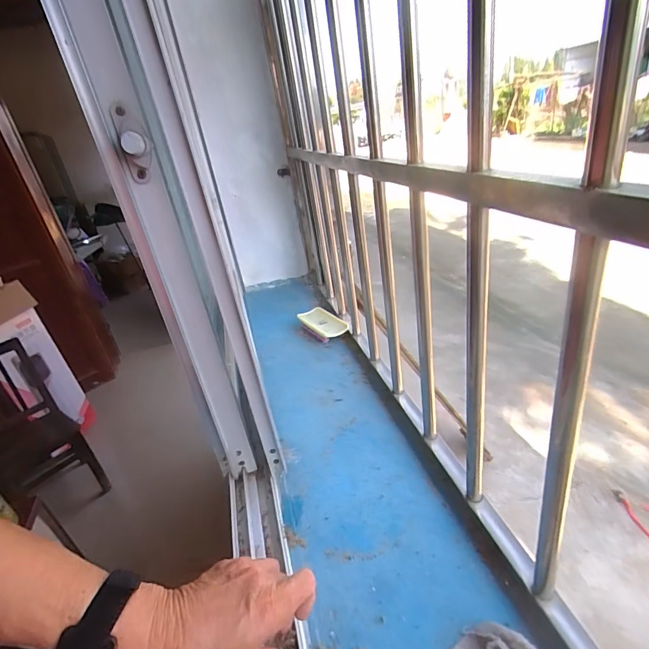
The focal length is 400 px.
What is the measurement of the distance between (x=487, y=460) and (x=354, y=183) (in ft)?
4.805

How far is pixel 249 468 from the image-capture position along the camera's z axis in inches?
20.87

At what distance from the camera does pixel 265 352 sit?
0.846 metres

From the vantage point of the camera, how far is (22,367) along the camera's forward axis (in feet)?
5.895

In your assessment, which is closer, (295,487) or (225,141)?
(295,487)

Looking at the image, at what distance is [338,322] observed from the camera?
87.6 centimetres

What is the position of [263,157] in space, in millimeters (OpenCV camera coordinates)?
(-158, -430, 1034)

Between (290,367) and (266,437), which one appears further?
(290,367)

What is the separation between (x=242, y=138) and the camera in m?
1.015

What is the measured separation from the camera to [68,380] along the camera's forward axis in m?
2.117

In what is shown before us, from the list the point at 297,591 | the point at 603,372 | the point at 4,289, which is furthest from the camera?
the point at 603,372

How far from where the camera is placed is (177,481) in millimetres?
2487

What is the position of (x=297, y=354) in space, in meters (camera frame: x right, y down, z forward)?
(-0.057, 0.061, 0.833)

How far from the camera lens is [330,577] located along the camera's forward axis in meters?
0.418

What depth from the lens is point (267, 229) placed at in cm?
115.3

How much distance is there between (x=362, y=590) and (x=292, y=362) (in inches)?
18.16

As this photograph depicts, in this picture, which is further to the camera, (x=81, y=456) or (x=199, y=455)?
(x=199, y=455)

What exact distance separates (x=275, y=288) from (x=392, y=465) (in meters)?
0.746

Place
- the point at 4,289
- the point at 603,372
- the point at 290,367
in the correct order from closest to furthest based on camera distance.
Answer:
the point at 290,367 < the point at 4,289 < the point at 603,372

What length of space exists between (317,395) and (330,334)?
0.195 m

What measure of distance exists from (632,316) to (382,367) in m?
2.371

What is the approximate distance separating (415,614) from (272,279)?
959 mm

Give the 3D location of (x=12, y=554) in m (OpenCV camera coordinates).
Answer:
(-0.213, 0.157, 0.274)
